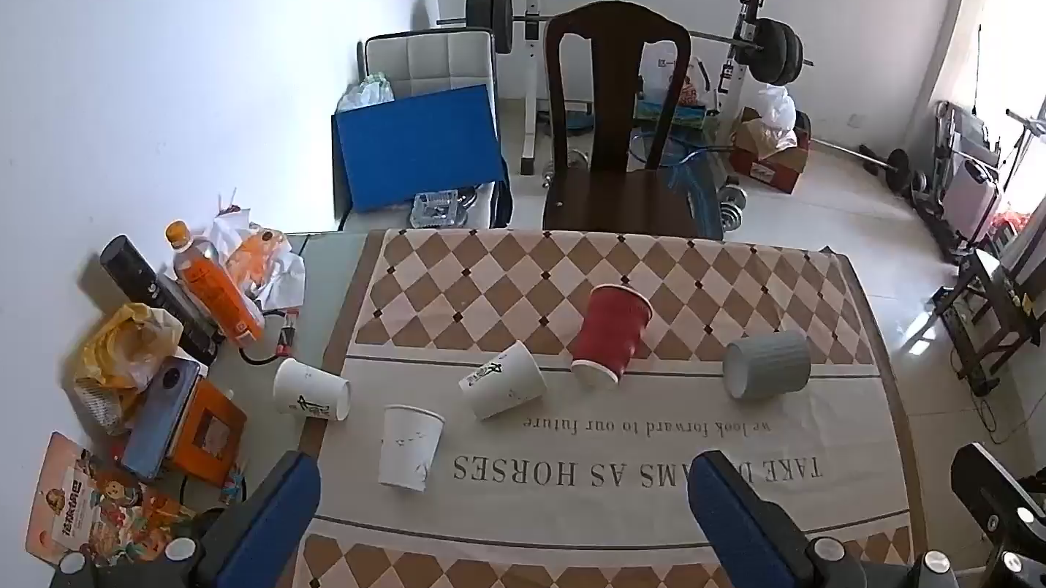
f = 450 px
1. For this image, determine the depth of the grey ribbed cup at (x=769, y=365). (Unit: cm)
Roughly 48.8 centimeters from the viewpoint.
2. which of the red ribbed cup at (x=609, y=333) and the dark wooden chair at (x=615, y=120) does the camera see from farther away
It would be the dark wooden chair.
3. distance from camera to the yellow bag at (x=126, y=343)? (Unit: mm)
Approximately 432 millimeters.
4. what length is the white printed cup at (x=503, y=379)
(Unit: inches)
Roughly 3.7 inches at its longest.
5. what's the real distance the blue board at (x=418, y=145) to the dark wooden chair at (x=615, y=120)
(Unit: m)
~0.586 meters
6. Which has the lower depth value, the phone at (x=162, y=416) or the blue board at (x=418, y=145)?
The phone is closest.
